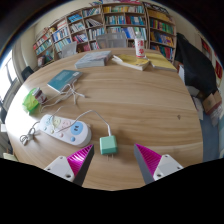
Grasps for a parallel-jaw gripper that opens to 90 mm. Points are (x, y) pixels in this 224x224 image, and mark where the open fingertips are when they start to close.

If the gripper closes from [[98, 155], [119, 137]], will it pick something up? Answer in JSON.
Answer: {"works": true}

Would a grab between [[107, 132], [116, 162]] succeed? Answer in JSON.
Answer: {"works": false, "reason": "blocked"}

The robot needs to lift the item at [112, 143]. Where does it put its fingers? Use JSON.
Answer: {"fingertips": [[98, 147], [121, 144]]}

